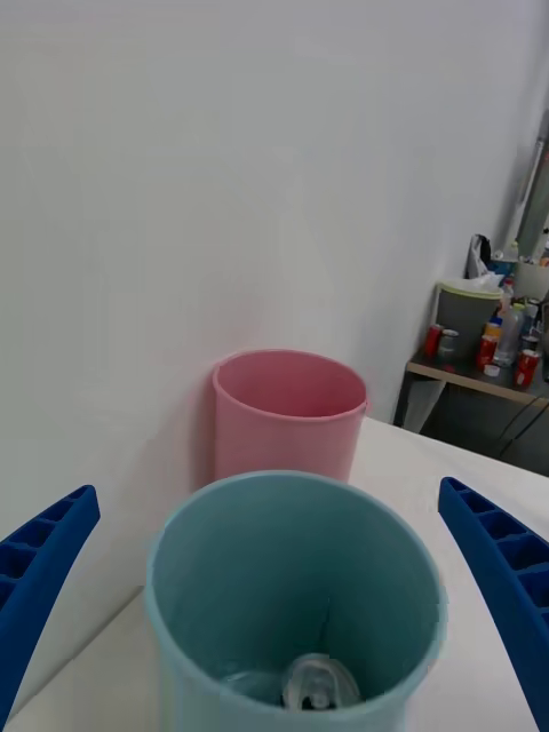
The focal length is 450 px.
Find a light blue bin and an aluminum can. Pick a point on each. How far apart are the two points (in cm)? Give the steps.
Light blue bin: at (297, 596), depth ≈ 36.7 cm
Aluminum can: at (312, 687), depth ≈ 36.1 cm
Gap across the image ≈ 7.3 cm
Depth gap = 36.7 - 36.1 = 0.6 cm
Total distance = sqrt(gap across the image^2 + depth gap^2) = sqrt(7.3^2 + 0.6^2) = 7.3 cm
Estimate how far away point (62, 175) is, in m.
0.281
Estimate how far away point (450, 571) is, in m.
0.544
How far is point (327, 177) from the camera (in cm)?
60.4
